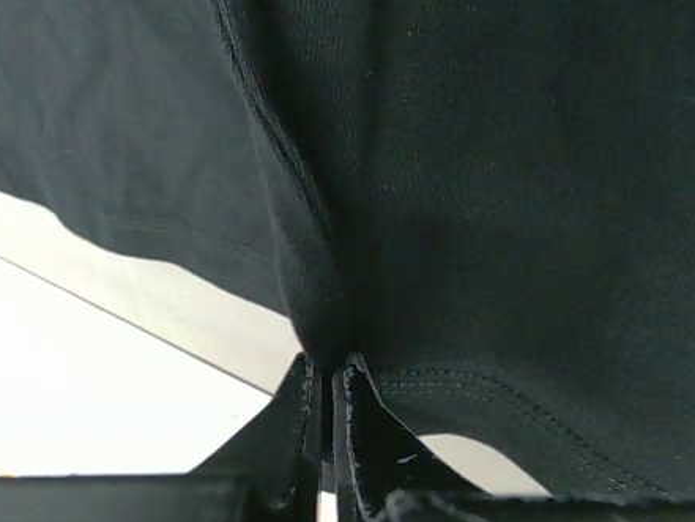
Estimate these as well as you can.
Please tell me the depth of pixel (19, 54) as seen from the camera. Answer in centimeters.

The depth is 22.7 centimetres.

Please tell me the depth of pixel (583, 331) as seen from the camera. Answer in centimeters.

The depth is 14.2 centimetres.

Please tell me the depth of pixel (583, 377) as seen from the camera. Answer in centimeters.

The depth is 14.9 centimetres.

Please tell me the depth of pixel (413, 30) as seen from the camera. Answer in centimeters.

The depth is 12.5 centimetres.

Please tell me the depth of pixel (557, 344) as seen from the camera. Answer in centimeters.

The depth is 14.8 centimetres.

